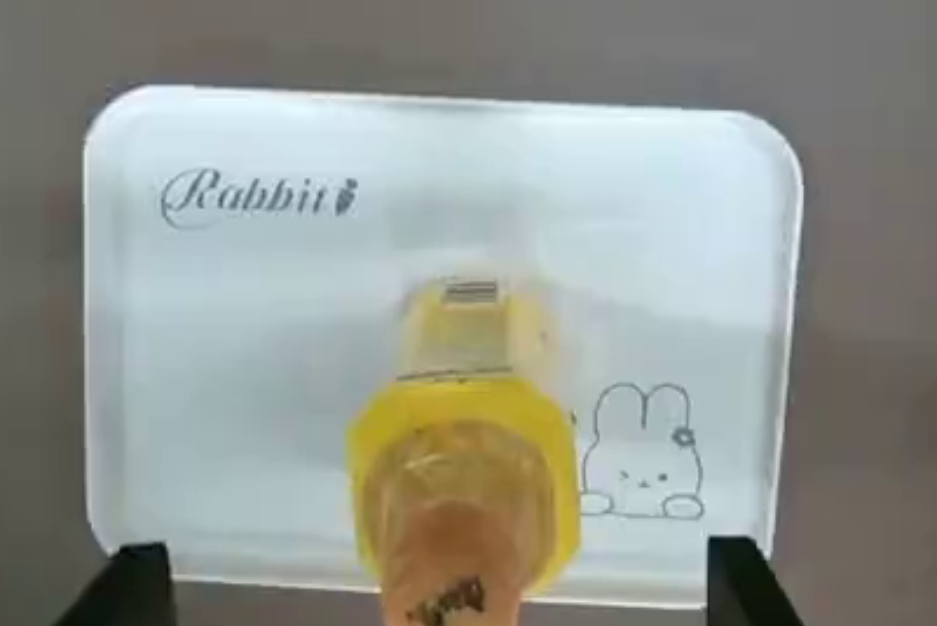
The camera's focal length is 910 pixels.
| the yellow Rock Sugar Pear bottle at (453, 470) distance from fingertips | 6 centimetres |
